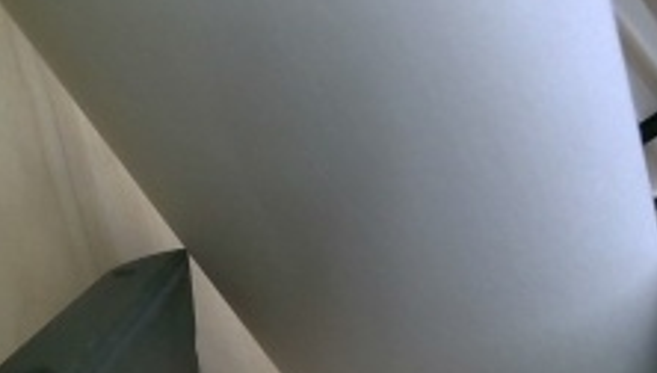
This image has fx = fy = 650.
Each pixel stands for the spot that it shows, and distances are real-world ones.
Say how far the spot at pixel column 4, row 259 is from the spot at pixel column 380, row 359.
Straight line: 91 millimeters.
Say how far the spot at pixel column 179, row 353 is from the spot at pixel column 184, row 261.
Straight line: 14 millimeters.
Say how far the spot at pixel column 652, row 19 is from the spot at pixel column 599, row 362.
Straight line: 147 millimeters.
